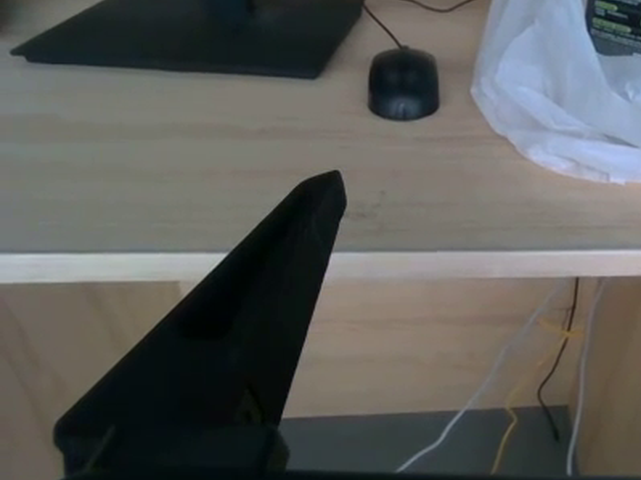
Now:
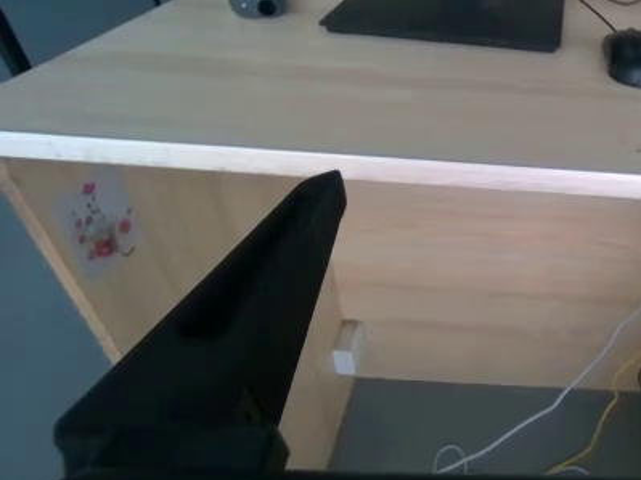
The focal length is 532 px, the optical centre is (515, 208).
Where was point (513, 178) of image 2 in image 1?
[161, 267]
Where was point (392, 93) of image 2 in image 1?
[61, 148]
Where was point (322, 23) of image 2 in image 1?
[17, 52]
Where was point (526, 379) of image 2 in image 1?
[424, 404]
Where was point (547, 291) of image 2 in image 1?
[428, 315]
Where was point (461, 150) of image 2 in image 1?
[102, 230]
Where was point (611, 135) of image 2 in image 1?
hidden
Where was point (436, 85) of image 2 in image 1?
[131, 133]
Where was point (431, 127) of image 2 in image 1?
[82, 197]
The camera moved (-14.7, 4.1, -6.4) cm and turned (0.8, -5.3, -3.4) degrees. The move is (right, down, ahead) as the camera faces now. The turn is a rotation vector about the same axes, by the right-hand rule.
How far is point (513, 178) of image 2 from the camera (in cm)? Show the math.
Match in image 1: (161, 267)
Lens distortion: small
Without the rotation = (161, 267) rotated by (-0.8, 5.3, 3.4) degrees = (225, 253)
Shift in x = 225 - 513 = -288 px
Pixels from centre = 225 - 515 = -290 px
Depth = (focal length * move right - pixels from centre * move ahead) / shift = (532 * (-14.7) - (-290) * (-6.4)) / (-288) = (-7820.4 - 1856) / (-288) = -9676.4 / (-288) = 33.6 cm
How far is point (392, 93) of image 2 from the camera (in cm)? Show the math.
Match in image 1: (61, 148)
Lens distortion: small
Without the rotation = (61, 148) rotated by (-0.8, 5.3, 3.4) degrees = (144, 136)
Shift in x = 144 - 392 = -248 px
Pixels from centre = 144 - 515 = -371 px
Depth = (focal length * move right - pixels from centre * move ahead) / shift = (532 * (-14.7) - (-371) * (-6.4)) / (-248) = (-7820.4 - 2374.4) / (-248) = -10194.8 / (-248) = 41.1 cm
